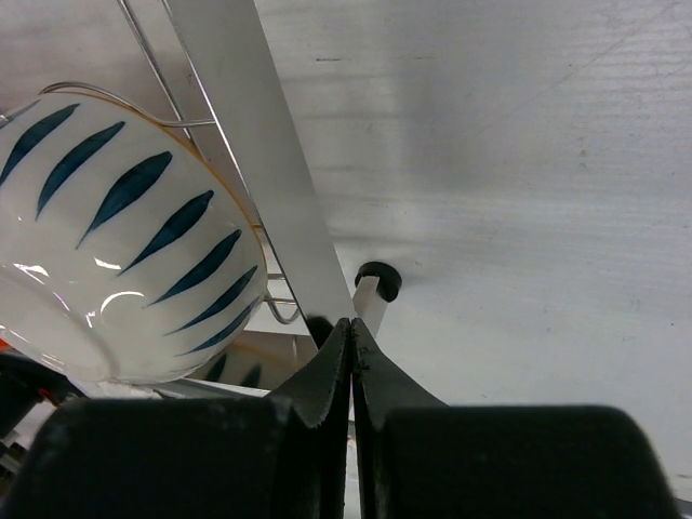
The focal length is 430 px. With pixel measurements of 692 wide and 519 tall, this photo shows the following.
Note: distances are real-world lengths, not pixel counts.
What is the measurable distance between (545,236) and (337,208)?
3.57 inches

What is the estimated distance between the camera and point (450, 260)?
0.198m

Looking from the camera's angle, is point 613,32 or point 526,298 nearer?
point 613,32

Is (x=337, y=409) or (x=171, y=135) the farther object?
(x=171, y=135)

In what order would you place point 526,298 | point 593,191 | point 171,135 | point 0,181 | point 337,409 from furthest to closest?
point 526,298
point 593,191
point 171,135
point 0,181
point 337,409

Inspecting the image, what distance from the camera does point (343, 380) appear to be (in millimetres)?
99

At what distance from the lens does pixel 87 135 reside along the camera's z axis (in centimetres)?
11.8

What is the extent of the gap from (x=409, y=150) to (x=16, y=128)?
0.126 metres

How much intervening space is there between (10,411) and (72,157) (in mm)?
520

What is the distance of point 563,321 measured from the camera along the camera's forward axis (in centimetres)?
20.2

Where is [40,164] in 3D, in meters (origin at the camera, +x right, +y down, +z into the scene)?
(-0.084, -0.027, 0.112)

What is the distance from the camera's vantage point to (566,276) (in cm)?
18.4

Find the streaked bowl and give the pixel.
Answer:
(119,249)

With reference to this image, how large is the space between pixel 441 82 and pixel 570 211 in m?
0.070

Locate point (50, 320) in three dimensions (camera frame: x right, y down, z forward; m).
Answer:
(-0.091, 0.016, 0.126)

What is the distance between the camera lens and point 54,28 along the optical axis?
0.590 ft

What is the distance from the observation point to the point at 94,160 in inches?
4.56

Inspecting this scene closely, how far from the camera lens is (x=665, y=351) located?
195 mm
